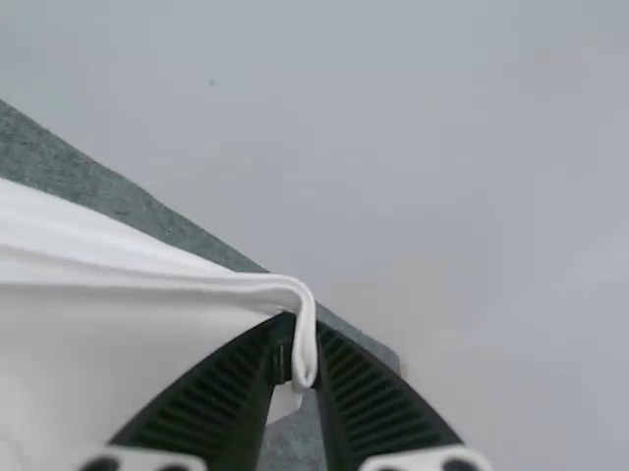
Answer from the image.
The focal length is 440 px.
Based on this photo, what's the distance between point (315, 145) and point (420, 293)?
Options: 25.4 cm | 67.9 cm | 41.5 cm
25.4 cm

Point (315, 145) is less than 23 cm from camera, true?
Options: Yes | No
No

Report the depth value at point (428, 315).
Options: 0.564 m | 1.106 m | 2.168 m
0.564 m

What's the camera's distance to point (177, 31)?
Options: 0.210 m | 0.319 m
0.319 m

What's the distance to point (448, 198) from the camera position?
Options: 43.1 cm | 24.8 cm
43.1 cm

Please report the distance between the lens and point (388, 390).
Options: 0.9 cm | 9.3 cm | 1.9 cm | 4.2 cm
9.3 cm

